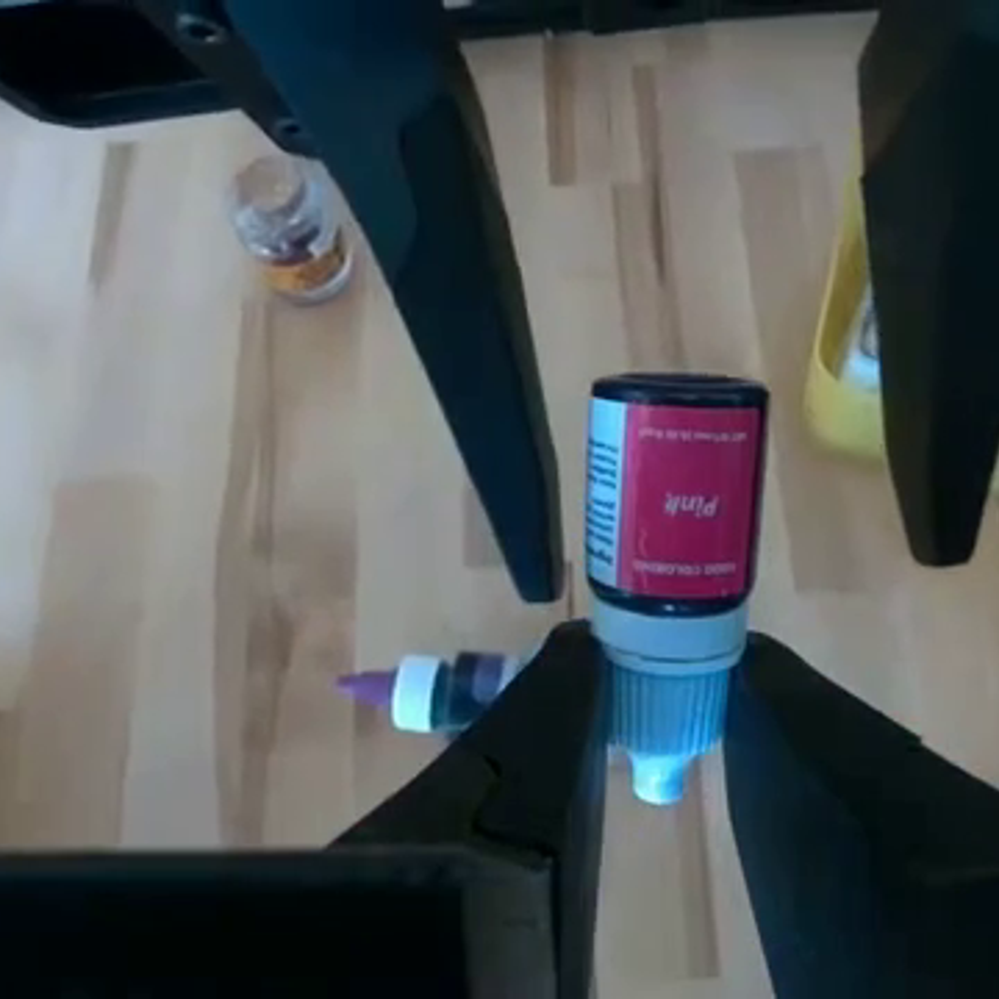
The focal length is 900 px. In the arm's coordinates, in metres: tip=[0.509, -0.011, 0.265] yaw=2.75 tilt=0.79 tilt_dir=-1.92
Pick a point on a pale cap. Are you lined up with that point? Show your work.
Pale cap: pixel (661, 697)
Going straight down, the gripper lands at: (662, 664)
Offset right in the image ≈ -0.001 m
Offset up in the image ≈ -0.008 m
Image right, in the arm's axes = (cos(yaw), sin(yaw)) = (cos(2.75), sin(2.75)) = (-0.924, 0.382)
Image up, in the arm's axes = (-sin(yaw), cos(yaw)) = (-0.382, -0.924)
Move = offset right × image right + offset up × image up = -0.001 × (-0.924, 0.382) + (-0.008) × (-0.382, -0.924) = (0.004, 0.007) m
New position = tip + move = (0.509, -0.011) + (0.004, 0.007) = (0.513, -0.004) m
Distance to move = √(0.004² + 0.007²) = 0.008 m
Lined up (within 0.02 m)? 0.008 < 0.02, so yes
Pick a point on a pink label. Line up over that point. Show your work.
Pink label: pixel (675, 500)
Going straight down, the gripper lands at: (662, 664)
Offset right in the image ≈ 0.001 m
Offset up in the image ≈ 0.009 m
Image right, in the arm's axes = (cos(yaw), sin(yaw)) = (cos(2.75), sin(2.75)) = (-0.924, 0.382)
Image up, in the arm's axes = (-sin(yaw), cos(yaw)) = (-0.382, -0.924)
Move = offset right × image right + offset up × image up = 0.001 × (-0.924, 0.382) + 0.009 × (-0.382, -0.924) = (-0.004, -0.008) m
New position = tip + move = (0.509, -0.011) + (-0.004, -0.008) = (0.505, -0.019) m
Distance to move = √((-0.004)² + (-0.008)²) = 0.009 m
Lined up to begin with (within 0.02 m)? 0.009 < 0.02, so yes
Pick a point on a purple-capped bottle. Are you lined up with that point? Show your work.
Purple-capped bottle: pixel (420, 684)
Going straight down, the gripper lands at: (662, 664)
Offset right in the image ≈ -0.077 m
Offset up in the image ≈ 0.051 m (measured parallel to the ground, though from here the point appears below the landing spot)
Image right, in the arm's axes = (cos(yaw), sin(yaw)) = (cos(2.75), sin(2.75)) = (-0.924, 0.382)
Image up, in the arm's axes = (-sin(yaw), cos(yaw)) = (-0.382, -0.924)
Move = offset right × image right + offset up × image up = -0.077 × (-0.924, 0.382) + 0.051 × (-0.382, -0.924) = (0.052, -0.077) m
New position = tip + move = (0.509, -0.011) + (0.052, -0.077) = (0.561, -0.088) m
Distance to move = √(0.052² + (-0.077)²) = 0.093 m
Lined up (within 0.02 m)? 0.093 ≥ 0.02, so no
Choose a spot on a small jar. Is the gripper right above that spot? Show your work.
Small jar: pixel (281, 223)
Going straight down, the gripper lands at: (662, 664)
Offset right in the image ≈ -0.140 m
Offset up in the image ≈ 0.235 m
Image right, in the arm's axes = (cos(yaw), sin(yaw)) = (cos(2.75), sin(2.75)) = (-0.924, 0.382)
Image up, in the arm's axes = (-sin(yaw), cos(yaw)) = (-0.382, -0.924)
Move = offset right × image right + offset up × image up = -0.140 × (-0.924, 0.382) + 0.235 × (-0.382, -0.924) = (0.040, -0.271) m
New position = tip + move = (0.509, -0.011) + (0.040, -0.271) = (0.549, -0.282) m
Distance to move = √(0.040² + (-0.271)²) = 0.274 m
Lined up (within 0.02 m)? 0.274 ≥ 0.02, so no
